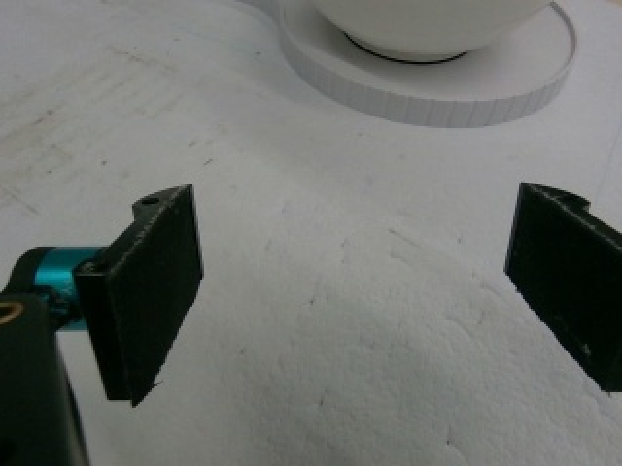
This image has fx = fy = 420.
Question: Which is the closer of the two, the spot at pixel (381, 208) or the spot at pixel (135, 251)?
Answer: the spot at pixel (135, 251)

Question: Which one is more distant from the lens: the spot at pixel (92, 37) or the spot at pixel (498, 319)?
Answer: the spot at pixel (92, 37)

Question: Which sits further from the lens, the spot at pixel (189, 210) or the spot at pixel (494, 96)?
Answer: the spot at pixel (494, 96)

Question: Say how far the spot at pixel (498, 319) is from the spot at pixel (92, 37). Answer in m.
Answer: approximately 0.256 metres

Question: Estimate the distance from the camera to the spot at pixel (100, 24). Answer in m.
Answer: approximately 0.253 metres

Question: In three-dimensional space, how far apart are the spot at pixel (100, 24) and the spot at pixel (494, 96) in m?
Answer: approximately 0.228 metres

